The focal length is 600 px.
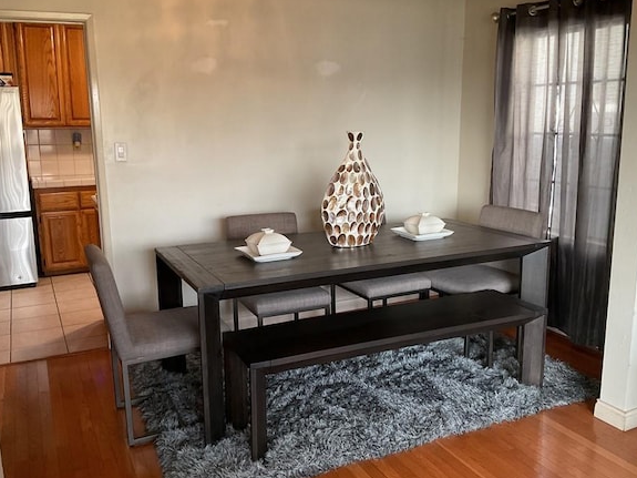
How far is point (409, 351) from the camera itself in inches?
136

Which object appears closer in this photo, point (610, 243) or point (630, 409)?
point (630, 409)

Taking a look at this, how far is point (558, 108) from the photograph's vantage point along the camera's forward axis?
351 centimetres

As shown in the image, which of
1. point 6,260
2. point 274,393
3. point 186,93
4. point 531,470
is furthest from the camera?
point 6,260

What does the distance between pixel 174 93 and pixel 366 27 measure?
1.41 meters

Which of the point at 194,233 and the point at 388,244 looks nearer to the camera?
the point at 388,244

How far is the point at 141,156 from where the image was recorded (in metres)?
3.53

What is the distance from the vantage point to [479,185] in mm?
4374

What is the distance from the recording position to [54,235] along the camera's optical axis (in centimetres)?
534

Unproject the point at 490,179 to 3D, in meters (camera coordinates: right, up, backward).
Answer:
(1.20, 0.42, -4.18)

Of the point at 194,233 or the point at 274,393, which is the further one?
the point at 194,233

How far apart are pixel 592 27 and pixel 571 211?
1.02 m

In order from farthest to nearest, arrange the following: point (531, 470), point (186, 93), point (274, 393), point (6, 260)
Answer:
point (6, 260)
point (186, 93)
point (274, 393)
point (531, 470)

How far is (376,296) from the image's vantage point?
11.0 ft

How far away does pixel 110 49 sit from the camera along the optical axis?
11.0ft

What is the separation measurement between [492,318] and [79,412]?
6.67 feet

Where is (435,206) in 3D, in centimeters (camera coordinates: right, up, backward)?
(89, 24, -455)

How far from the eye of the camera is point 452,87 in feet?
14.5

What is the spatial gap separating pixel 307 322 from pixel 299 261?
29 centimetres

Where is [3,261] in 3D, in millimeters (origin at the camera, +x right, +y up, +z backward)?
(-2636, -186, -4966)

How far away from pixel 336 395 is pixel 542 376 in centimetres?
104

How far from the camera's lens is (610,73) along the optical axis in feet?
10.5

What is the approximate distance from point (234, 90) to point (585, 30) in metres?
2.04
